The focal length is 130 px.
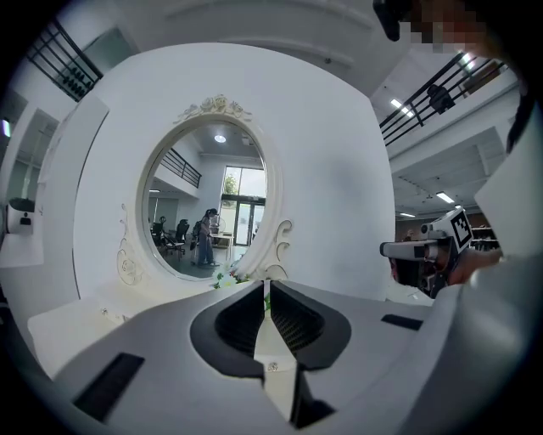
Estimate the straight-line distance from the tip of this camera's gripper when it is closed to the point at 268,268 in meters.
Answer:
0.260

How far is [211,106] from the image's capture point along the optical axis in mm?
359

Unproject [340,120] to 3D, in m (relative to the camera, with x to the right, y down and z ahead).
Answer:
(0.333, -0.466, 0.478)

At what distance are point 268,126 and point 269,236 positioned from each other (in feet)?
1.387

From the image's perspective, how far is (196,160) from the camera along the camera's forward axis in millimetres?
423

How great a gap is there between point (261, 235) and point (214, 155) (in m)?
0.348

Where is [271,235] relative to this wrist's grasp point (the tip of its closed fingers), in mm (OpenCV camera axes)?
(-7, -4, 242)

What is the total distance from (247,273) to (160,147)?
561 millimetres

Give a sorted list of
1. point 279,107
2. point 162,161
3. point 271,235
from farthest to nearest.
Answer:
point 279,107 > point 162,161 > point 271,235

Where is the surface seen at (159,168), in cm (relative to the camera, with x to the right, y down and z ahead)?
(-44.3, -19.8, 39.9)

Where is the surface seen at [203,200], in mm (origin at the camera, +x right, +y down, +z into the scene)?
(-235, -62, 414)

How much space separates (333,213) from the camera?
43.3 cm

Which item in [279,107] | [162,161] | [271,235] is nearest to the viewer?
[271,235]

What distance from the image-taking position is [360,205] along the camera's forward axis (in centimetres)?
44.8

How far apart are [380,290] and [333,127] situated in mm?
773

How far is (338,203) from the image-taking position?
1.436ft

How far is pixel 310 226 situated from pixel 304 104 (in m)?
0.561

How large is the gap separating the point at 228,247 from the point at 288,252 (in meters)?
0.190

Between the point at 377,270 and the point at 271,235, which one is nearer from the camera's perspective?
the point at 271,235

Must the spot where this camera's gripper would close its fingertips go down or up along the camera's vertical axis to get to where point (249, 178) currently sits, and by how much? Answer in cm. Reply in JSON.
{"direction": "up", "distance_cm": 18.0}

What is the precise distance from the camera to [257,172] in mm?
392

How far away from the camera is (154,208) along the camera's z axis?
1.279 feet

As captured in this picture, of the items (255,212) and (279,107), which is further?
(279,107)

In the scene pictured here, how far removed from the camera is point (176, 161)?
0.413 m

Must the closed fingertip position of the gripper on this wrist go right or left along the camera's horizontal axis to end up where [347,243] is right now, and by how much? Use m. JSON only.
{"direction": "right", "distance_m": 0.276}

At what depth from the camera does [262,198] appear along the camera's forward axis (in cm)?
37.4

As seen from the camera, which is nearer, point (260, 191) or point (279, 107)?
point (260, 191)
